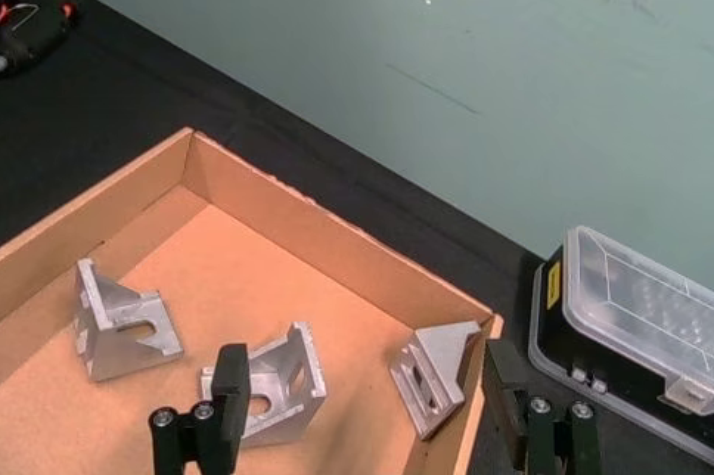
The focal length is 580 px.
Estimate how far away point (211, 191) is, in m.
0.341
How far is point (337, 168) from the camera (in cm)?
41.5
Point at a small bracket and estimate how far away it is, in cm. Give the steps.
Location: (286, 378)
Opposite edges: (282, 443), (292, 323)
Apparent size = √((292 - 282)² + (443 - 323)²) = 120 px
True size ≈ 5.0 cm
Distance from the camera = focal length · true size / apparent size = 580 · 5.0 / 120 = 24.2 cm
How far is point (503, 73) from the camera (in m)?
0.643
